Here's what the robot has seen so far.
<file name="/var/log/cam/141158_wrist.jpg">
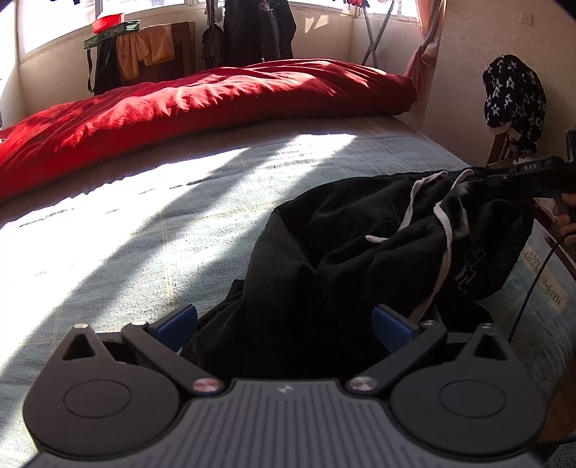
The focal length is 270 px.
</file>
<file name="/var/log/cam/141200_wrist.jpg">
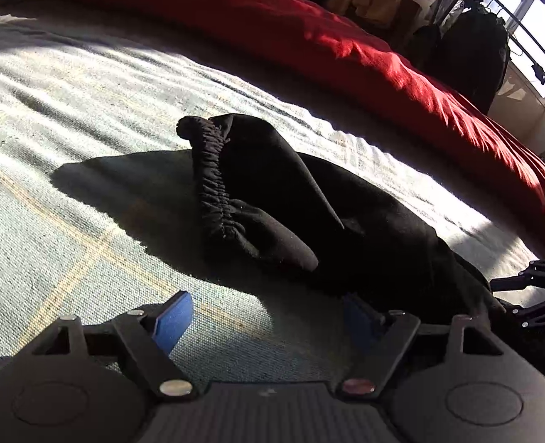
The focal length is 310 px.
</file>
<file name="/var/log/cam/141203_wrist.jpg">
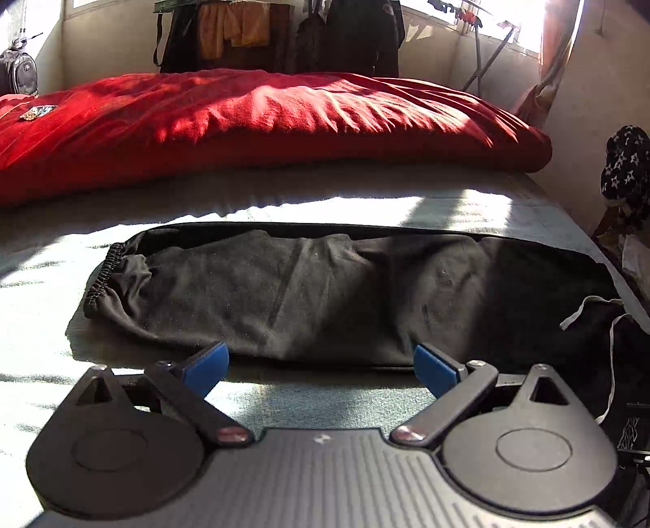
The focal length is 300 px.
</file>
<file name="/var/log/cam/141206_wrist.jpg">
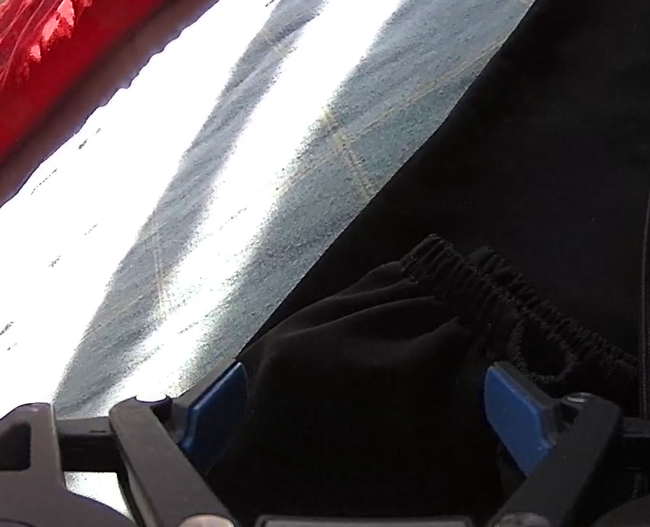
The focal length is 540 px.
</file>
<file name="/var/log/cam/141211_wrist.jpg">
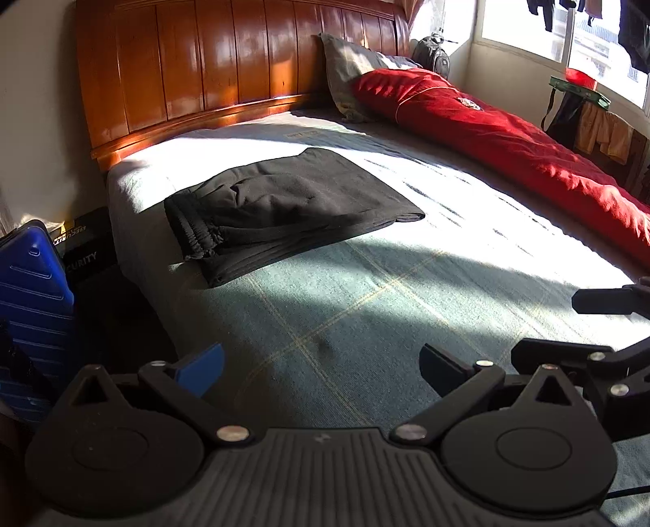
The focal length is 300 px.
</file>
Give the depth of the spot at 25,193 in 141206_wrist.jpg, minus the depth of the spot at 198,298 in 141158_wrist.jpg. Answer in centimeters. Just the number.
33.5
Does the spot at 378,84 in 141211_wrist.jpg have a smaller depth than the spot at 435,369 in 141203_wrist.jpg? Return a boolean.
False
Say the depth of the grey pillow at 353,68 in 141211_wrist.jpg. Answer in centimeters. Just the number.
92.3
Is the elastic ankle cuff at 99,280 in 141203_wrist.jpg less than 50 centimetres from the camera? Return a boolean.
True
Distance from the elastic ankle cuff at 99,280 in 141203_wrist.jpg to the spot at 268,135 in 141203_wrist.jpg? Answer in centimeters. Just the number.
33.6
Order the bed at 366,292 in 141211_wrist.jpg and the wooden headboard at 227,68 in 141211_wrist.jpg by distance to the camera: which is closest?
bed
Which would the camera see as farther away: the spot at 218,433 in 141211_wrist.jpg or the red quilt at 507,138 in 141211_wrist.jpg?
red quilt at 507,138 in 141211_wrist.jpg
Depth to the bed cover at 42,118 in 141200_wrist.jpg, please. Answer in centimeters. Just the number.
19.6
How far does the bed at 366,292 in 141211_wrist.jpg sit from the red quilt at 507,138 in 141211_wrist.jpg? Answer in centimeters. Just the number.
69.9
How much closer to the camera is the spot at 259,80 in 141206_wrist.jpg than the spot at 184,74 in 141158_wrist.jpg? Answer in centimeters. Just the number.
95.4
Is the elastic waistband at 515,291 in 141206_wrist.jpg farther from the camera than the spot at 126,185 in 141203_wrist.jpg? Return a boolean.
False
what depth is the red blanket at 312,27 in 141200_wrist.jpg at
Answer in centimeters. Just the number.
45.3
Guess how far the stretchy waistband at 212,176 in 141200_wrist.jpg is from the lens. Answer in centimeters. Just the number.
18.3
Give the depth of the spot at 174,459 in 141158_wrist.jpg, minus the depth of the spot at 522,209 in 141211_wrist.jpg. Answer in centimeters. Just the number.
-54.6
